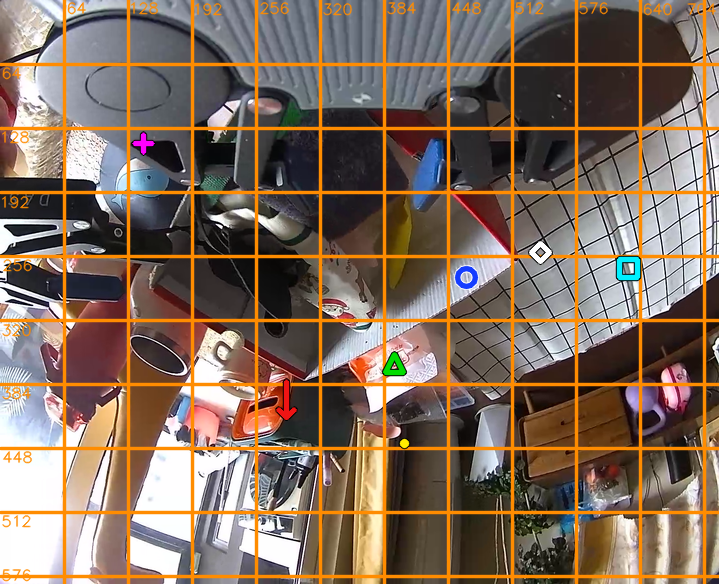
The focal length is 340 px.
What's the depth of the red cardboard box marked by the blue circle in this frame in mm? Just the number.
257
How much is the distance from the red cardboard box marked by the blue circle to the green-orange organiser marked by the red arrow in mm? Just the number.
327
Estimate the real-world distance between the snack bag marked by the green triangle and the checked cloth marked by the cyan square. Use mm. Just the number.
325
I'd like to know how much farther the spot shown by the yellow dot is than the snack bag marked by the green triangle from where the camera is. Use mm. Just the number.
1189
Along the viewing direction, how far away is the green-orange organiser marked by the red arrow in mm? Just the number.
442
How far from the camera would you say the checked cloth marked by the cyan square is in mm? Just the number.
329
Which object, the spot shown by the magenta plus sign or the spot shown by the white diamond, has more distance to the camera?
spot shown by the white diamond
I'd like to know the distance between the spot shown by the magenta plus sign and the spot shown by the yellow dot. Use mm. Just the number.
1741
